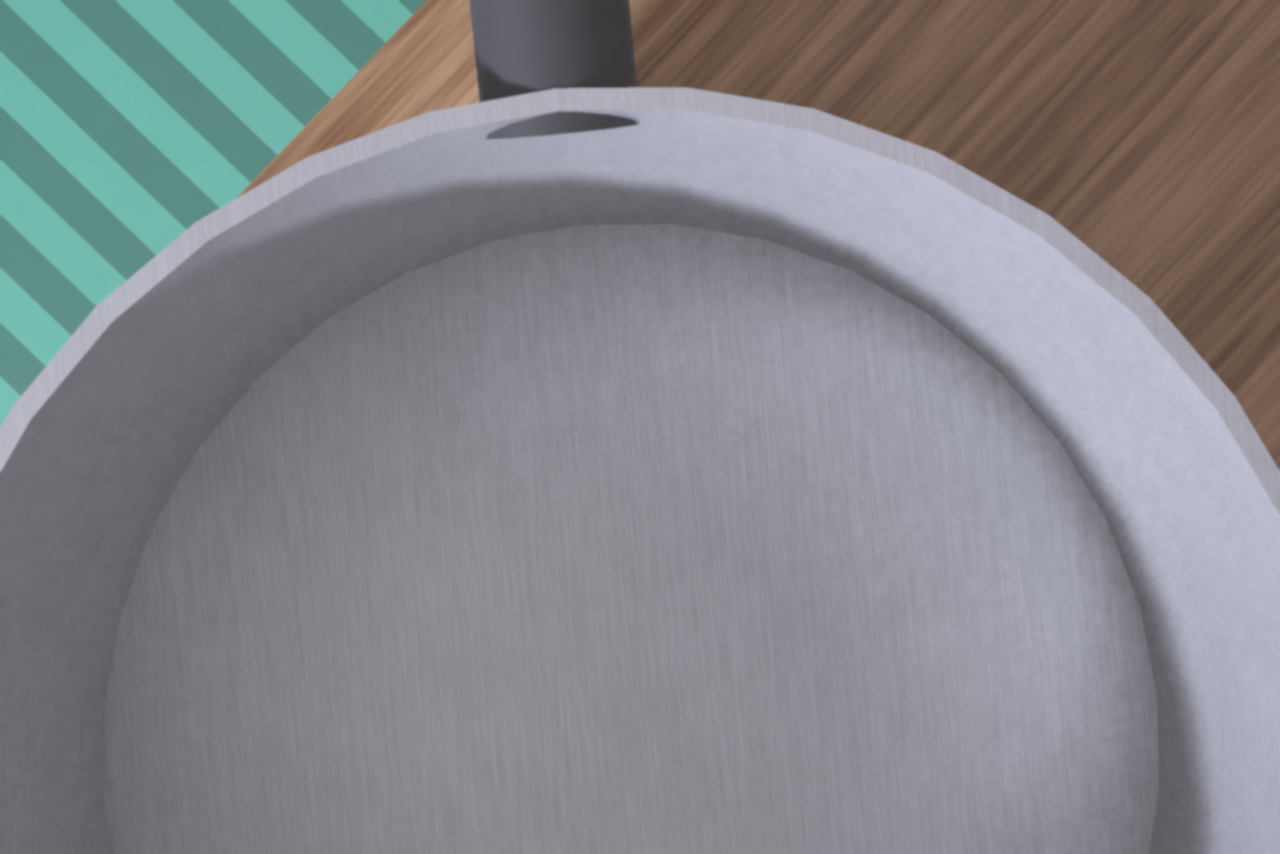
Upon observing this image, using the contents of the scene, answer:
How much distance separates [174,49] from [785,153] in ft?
3.593

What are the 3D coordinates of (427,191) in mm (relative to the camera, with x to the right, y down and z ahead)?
(-32, -35, 375)

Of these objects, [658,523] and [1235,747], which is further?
[658,523]

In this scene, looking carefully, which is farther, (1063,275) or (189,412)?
(189,412)

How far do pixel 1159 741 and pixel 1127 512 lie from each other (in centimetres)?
4.6

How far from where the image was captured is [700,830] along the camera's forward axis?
0.443 m

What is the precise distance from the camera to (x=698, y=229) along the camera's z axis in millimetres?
446

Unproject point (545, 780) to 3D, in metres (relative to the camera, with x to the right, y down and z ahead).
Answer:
(-0.017, 0.063, 0.443)

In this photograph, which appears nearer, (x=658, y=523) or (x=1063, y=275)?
(x=1063, y=275)

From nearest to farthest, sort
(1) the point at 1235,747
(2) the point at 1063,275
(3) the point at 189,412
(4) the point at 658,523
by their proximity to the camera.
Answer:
1. (2) the point at 1063,275
2. (1) the point at 1235,747
3. (3) the point at 189,412
4. (4) the point at 658,523

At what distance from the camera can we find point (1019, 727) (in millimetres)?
443

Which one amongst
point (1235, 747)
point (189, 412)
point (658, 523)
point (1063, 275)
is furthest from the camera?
point (658, 523)

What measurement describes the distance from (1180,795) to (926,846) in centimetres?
4.6

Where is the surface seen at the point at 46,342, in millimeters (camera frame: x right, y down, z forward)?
(-332, -47, 1395)

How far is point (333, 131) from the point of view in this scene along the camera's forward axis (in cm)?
45.1

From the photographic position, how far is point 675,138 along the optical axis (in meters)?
0.357

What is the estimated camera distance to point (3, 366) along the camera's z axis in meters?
1.394

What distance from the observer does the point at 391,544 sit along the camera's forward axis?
44.4 cm

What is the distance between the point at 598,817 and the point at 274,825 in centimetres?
5.8

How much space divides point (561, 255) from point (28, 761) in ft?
0.421

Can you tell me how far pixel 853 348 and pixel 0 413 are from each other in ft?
3.371

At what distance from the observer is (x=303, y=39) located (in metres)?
1.400

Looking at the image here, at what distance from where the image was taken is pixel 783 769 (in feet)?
1.453
